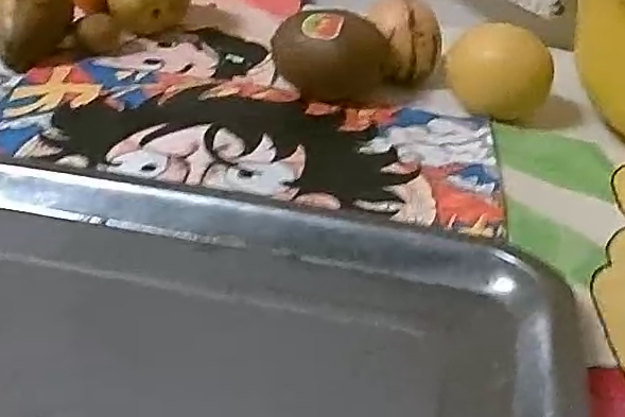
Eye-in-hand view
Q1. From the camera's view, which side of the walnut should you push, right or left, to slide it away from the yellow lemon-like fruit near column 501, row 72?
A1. Right.

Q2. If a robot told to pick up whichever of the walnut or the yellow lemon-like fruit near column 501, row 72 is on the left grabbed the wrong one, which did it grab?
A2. The yellow lemon-like fruit.

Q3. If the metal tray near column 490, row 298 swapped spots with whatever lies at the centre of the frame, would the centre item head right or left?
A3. Right.

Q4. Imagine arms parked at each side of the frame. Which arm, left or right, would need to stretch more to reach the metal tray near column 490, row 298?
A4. Left.

